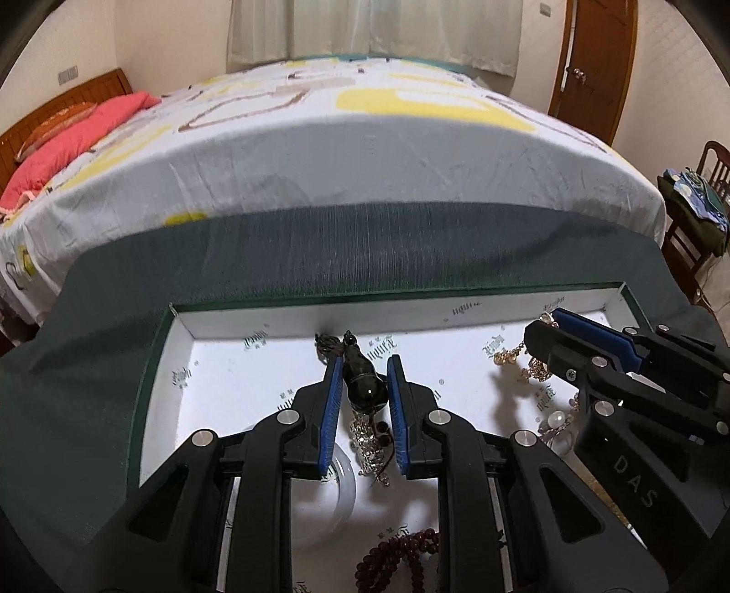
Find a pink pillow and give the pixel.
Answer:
(69,142)

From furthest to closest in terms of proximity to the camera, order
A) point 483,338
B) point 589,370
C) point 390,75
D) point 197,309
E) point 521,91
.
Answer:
point 521,91 > point 390,75 > point 483,338 > point 197,309 > point 589,370

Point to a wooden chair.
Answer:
[681,249]

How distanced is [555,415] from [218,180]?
0.370 meters

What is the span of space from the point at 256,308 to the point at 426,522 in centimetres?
14.2

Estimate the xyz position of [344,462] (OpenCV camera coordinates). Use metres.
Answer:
(-0.010, 0.082, 0.120)

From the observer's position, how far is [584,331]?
104 millimetres

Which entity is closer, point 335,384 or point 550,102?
point 335,384

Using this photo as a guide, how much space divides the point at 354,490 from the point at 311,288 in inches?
5.64

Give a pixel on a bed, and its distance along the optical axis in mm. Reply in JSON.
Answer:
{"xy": [365, 137], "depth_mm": 258}

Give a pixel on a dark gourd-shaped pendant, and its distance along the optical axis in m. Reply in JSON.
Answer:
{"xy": [363, 381], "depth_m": 0.113}

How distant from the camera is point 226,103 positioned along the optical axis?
42.6 cm

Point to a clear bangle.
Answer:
(338, 488)

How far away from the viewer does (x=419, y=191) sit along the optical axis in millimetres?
288

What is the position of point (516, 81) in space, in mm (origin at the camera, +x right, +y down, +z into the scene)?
(964, -1357, 1209)

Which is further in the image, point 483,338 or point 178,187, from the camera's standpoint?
point 178,187

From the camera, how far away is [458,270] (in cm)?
22.0

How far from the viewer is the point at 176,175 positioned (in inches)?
10.27

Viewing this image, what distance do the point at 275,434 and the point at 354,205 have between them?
24.7 cm

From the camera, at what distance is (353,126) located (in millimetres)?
252

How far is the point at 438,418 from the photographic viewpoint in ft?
0.250

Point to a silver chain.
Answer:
[367,447]

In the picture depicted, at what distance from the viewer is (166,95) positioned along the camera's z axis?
41.49 inches
